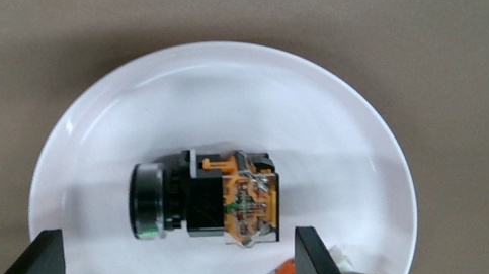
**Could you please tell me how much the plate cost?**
Sorry, I can't tell from a photo.

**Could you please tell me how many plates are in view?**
There is one plate in view.

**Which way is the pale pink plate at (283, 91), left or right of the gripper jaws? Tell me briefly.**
Looks like right.

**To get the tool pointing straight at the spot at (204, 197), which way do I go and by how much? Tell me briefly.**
Correction is 1.1 centimeters right and 1.1 centimeters up.

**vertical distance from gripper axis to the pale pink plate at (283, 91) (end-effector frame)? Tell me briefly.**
A correction of 5.7 centimeters up.

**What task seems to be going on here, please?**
Apparently, picking up a small mechanical part.

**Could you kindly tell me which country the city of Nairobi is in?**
Kenya.

